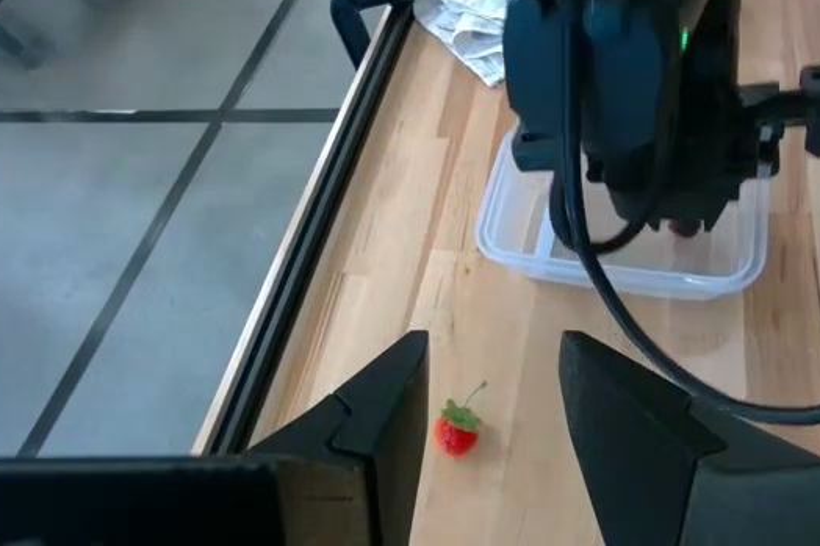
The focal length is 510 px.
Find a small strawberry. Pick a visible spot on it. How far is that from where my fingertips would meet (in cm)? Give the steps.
Where the fingertips would meet: pixel (504, 358), depth ≈ 11.0 cm
Small strawberry: pixel (459, 421), depth ≈ 32.2 cm
Forward = object depth - fingertip depth = 32.2 - 11.0 = 21.2 cm
Right of the fingertips ≈ -0.9 cm
Down from the fingertips ≈ 7.7 cm
Straight-line distance = sqrt(forward^2 + right^2 + down^2) = sqrt(21.2^2 + (-0.9)^2 + 7.7^2) = 22.6 cm
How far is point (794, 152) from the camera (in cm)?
36.6
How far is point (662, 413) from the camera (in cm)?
6.9
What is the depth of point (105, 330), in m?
1.618
